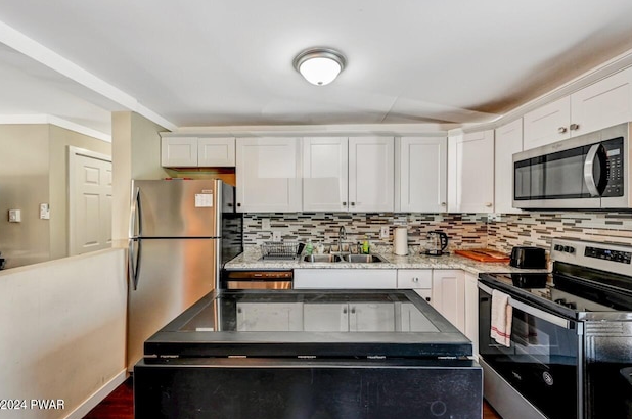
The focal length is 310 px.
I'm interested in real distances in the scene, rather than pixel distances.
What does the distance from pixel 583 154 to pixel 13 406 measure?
128 inches

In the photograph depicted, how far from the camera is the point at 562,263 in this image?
2058 millimetres

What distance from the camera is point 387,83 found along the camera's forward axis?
2.15 m

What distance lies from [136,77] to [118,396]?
226 cm

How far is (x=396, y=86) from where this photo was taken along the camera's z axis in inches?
86.9

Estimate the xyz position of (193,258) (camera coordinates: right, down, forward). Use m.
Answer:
(-0.99, 0.39, 2.53)

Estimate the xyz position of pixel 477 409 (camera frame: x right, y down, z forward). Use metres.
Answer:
(0.43, 0.53, 0.83)

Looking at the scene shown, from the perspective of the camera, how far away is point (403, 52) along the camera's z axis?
5.71 feet

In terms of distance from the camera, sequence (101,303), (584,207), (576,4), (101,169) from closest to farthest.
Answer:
(576,4) < (584,207) < (101,303) < (101,169)

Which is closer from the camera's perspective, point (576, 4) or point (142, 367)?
point (142, 367)

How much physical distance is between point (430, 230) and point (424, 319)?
92.3 inches

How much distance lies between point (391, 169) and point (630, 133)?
1.73 m

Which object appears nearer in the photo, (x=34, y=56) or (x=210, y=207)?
(x=34, y=56)

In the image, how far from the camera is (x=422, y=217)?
10.7 ft

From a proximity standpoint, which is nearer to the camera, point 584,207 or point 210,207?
point 584,207

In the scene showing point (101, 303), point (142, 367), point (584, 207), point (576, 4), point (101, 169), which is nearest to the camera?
point (142, 367)

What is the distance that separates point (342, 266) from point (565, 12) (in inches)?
80.1

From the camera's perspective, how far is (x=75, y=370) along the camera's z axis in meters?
2.00

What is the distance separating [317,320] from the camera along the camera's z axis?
1.09 meters

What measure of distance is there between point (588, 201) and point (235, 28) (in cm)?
199

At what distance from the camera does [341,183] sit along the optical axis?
3.01 m

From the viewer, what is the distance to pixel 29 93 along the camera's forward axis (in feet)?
8.00

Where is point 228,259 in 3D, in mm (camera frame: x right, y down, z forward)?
(-770, 436, 2757)
